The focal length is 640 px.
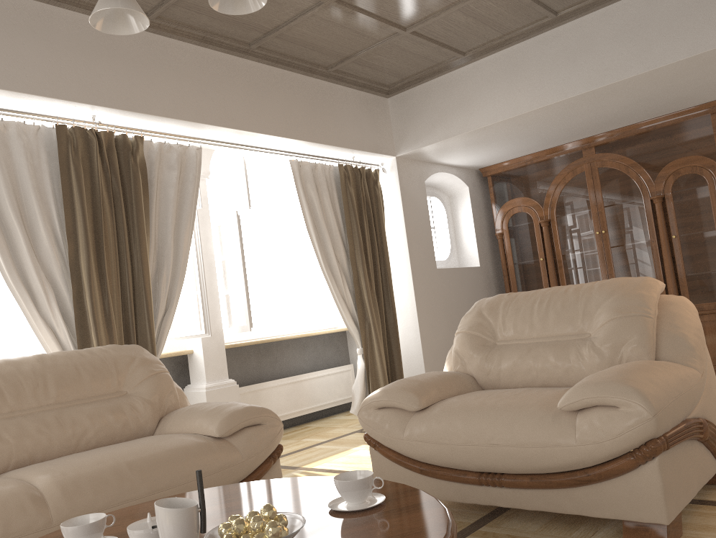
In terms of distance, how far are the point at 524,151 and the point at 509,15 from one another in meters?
1.94

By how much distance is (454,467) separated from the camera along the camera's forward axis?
2.55 m

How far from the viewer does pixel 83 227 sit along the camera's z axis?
3.64 metres

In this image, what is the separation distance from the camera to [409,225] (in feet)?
19.3

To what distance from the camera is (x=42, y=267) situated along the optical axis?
3.59 m

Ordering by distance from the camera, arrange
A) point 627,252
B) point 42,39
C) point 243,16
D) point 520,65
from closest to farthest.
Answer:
point 42,39 < point 243,16 < point 520,65 < point 627,252

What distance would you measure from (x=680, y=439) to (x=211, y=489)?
159 centimetres

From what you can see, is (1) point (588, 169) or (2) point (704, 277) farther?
(1) point (588, 169)

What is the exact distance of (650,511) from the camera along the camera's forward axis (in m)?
2.08

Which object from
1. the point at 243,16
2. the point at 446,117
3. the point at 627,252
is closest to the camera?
the point at 243,16

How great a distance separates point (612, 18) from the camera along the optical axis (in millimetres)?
4570

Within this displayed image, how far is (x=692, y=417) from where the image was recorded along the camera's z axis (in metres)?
2.39

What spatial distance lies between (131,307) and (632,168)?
179 inches

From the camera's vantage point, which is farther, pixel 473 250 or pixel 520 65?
pixel 473 250

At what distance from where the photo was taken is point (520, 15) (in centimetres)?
467

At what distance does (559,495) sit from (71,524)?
1.61 metres

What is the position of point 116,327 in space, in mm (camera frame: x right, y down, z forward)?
(-1424, 344, 3768)

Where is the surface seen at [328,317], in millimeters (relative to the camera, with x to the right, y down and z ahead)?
(-295, 489, 6376)

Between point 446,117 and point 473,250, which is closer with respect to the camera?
point 446,117

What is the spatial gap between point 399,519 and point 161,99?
3380 mm

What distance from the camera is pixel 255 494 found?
1883 millimetres

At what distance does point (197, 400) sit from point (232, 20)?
2.64 m

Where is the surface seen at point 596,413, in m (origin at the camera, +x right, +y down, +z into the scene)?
(0.81, 0.49, 2.17)
